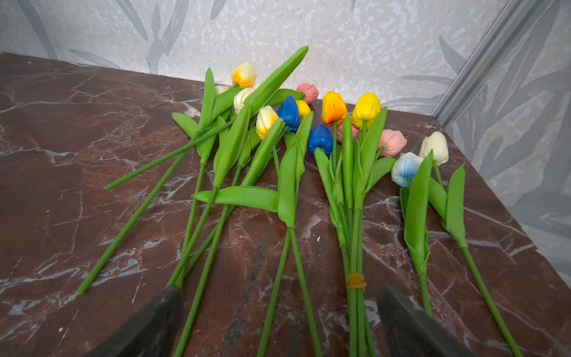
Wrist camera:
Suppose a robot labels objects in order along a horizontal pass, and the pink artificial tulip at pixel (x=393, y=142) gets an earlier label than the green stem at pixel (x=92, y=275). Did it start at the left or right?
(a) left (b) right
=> b
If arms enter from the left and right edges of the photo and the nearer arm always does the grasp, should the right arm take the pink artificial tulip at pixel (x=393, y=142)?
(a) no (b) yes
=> b
